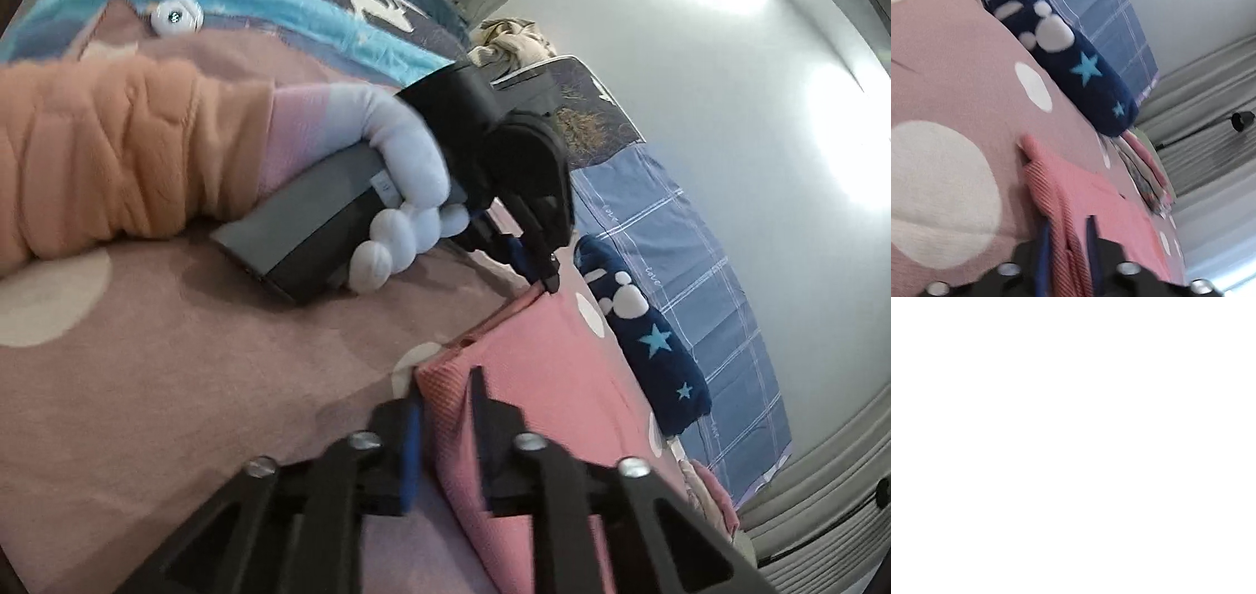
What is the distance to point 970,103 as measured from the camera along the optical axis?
140 millimetres

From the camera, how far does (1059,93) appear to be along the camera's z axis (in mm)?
345

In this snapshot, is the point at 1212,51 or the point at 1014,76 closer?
the point at 1014,76

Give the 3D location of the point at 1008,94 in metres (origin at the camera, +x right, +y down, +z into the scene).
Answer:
(-0.055, -0.047, 0.196)

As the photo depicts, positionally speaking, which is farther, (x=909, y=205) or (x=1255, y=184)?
(x=1255, y=184)

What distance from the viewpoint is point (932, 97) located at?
112 mm

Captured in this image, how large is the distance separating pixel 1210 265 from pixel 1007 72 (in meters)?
1.562

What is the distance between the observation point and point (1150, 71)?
1425 mm

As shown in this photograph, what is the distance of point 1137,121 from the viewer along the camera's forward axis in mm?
1750

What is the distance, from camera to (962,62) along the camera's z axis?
152 mm

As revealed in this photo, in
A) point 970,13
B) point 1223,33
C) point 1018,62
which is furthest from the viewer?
point 1223,33

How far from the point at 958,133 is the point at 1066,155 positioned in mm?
137

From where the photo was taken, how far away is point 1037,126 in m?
0.216

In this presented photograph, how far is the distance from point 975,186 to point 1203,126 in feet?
5.514

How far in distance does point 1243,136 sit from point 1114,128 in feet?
4.423

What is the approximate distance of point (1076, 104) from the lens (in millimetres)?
401

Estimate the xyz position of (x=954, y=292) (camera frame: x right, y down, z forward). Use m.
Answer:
(-0.039, 0.046, 0.061)

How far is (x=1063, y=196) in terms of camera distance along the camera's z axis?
150mm

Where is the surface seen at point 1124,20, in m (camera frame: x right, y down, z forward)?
(0.261, -0.651, 1.076)

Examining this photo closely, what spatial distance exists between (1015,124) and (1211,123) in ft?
5.355

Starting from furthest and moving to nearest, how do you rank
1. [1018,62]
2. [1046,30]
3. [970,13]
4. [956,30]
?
1. [1046,30]
2. [1018,62]
3. [970,13]
4. [956,30]

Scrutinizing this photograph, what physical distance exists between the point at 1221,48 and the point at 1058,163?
6.758ft

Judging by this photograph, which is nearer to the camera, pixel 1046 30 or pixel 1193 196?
pixel 1046 30
